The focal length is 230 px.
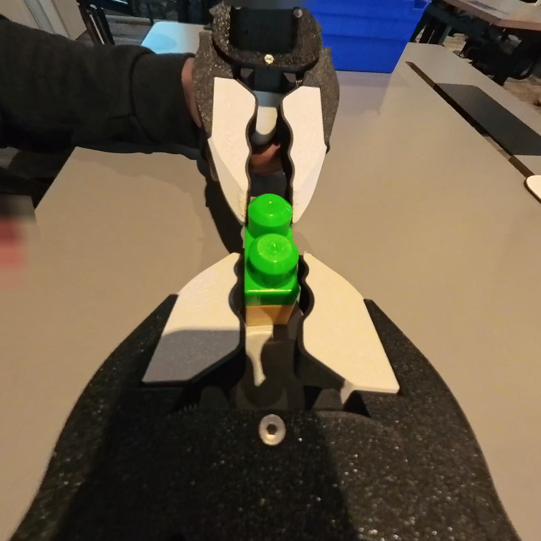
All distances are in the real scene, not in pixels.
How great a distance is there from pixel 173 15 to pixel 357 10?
3.443 metres

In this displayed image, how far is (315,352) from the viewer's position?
0.227ft

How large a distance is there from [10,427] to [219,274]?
15.4cm

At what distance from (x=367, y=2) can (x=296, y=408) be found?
0.602 m

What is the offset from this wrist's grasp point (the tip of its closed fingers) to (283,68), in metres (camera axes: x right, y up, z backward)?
(0.009, 0.121, -0.005)

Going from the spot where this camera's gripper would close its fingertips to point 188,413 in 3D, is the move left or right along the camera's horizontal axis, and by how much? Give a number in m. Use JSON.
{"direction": "left", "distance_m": 0.018}

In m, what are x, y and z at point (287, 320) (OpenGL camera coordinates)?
(0.012, -0.036, -0.164)

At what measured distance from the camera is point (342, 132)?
0.338 m

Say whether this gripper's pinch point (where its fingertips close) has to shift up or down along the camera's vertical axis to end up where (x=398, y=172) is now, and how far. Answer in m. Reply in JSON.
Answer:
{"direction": "up", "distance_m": 0.116}

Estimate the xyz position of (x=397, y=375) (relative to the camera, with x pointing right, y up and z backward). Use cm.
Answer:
(3.5, -2.9, -6.3)

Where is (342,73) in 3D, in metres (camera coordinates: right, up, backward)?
(0.146, 0.400, -0.461)

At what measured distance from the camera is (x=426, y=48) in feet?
1.971

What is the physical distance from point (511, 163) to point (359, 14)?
13.90 inches

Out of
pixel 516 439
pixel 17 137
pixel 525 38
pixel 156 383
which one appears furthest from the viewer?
pixel 525 38

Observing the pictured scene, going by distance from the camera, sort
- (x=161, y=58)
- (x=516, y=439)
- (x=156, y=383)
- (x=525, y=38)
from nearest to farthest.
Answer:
(x=156, y=383) → (x=516, y=439) → (x=161, y=58) → (x=525, y=38)

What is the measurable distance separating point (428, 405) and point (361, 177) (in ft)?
0.920

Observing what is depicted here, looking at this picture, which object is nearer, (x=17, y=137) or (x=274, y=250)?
(x=274, y=250)

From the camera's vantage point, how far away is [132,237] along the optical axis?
0.207 m

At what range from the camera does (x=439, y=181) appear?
291 millimetres

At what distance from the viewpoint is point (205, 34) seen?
0.148 meters

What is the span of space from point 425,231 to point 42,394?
341 mm

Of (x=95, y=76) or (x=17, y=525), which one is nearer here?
(x=17, y=525)

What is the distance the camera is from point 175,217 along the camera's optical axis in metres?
0.223

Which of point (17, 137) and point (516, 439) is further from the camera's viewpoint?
point (17, 137)

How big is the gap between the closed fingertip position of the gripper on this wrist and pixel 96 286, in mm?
143

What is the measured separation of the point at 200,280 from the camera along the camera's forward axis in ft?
0.326

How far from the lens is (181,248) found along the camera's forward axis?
0.205 metres
